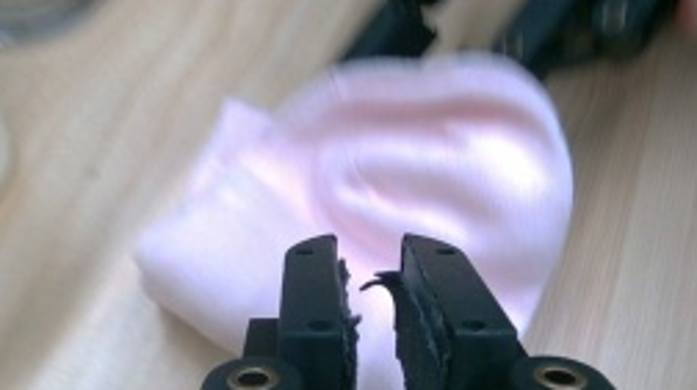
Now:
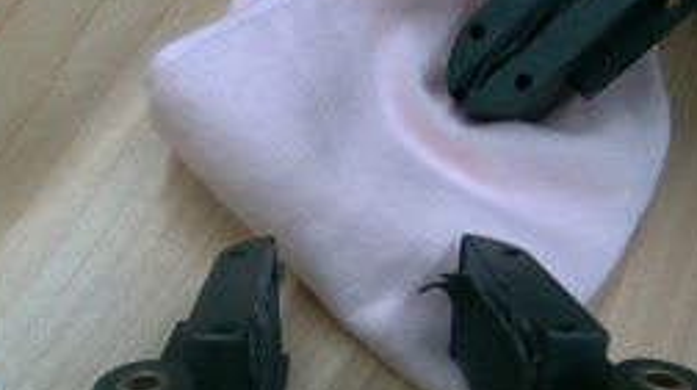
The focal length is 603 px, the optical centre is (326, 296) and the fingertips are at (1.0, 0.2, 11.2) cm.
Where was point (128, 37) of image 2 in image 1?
[108, 205]
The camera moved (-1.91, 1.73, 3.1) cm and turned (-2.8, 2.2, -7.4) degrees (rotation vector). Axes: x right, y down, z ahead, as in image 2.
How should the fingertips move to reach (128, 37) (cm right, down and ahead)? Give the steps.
Match in image 1: (108, 205)
Lens distortion: small
Without the rotation = (108, 205) rotated by (2.8, -2.2, 7.4) degrees = (95, 144)
Shift in y = 144 − 37 = 107 px
Pixels from centre = 144 − 296 = -152 px
Depth = (focal length × move down − pixels from centre × move ahead) ÷ shift = (603 × 1.73 − (-152) × 3.1) ÷ 107 = (1043.19 − (-471.2)) ÷ 107 = 1514.39 ÷ 107 = 14.2 cm
Right of the camera = (x − centre x) × depth ÷ focal length = (128 − 326) × 14.2 ÷ 603 = -4.7 cm
Down from the camera = (y − centre y) × depth ÷ focal length = (37 − 296) × 14.2 ÷ 603 = -6.1 cm
Offset = (right, down, depth) − fingertips = (-4.7, -6.1, 14.2) − (1.0, 0.2, 11.2) = (-5.7, -6.3, 3.0) cm
Between the fingers? no
